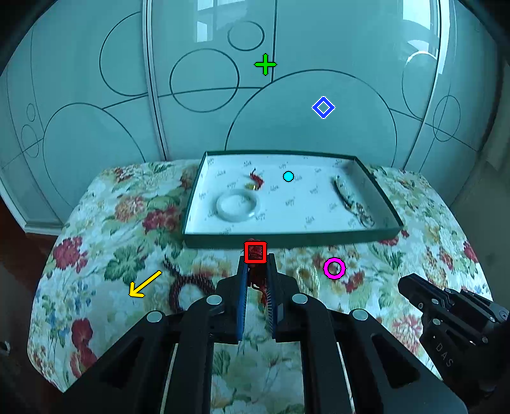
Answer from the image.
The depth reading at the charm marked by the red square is 122 mm.
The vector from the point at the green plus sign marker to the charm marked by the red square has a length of 382 mm.
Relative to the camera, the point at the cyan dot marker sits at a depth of 378 mm.
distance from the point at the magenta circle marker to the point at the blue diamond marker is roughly 354 mm
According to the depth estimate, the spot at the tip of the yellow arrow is 200 mm from the camera.
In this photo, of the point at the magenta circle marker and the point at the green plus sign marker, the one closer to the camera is the point at the magenta circle marker.
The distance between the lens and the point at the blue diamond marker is 387 mm.
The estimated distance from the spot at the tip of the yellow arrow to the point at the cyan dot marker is 336 mm.
